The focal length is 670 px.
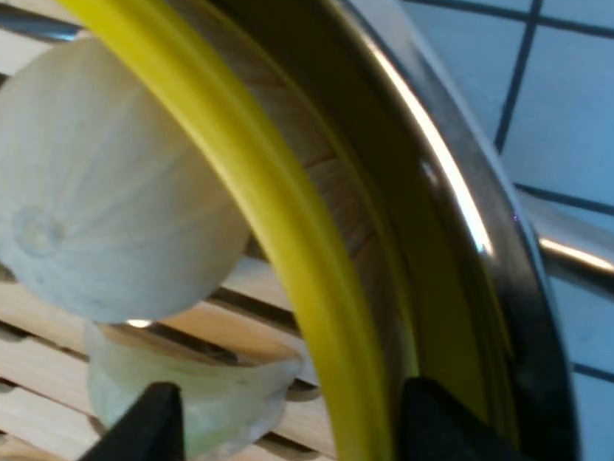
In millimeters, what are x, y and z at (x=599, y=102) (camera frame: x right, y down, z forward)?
(66, -29, 159)

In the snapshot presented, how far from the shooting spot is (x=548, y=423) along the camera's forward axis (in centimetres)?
10.5

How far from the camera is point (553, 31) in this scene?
159 mm

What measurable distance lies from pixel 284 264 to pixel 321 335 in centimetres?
1.0

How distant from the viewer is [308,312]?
0.09 metres

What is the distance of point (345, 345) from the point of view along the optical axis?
3.45 inches

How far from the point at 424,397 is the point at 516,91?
0.293 ft

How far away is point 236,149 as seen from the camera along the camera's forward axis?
0.09 meters

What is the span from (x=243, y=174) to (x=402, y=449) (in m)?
0.04

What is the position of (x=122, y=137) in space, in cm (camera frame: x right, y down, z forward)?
(-2.8, -1.4, 10.1)

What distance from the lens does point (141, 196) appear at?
0.10 meters

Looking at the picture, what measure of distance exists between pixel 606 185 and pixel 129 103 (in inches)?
4.44

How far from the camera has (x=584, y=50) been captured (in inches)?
6.23

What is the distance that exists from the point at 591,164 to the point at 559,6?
3.6cm

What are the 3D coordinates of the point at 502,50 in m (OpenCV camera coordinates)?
(0.045, -0.041, 0.161)

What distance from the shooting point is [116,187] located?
0.337 feet

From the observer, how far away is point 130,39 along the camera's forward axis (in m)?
0.09

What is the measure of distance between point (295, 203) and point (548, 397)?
2.01 inches
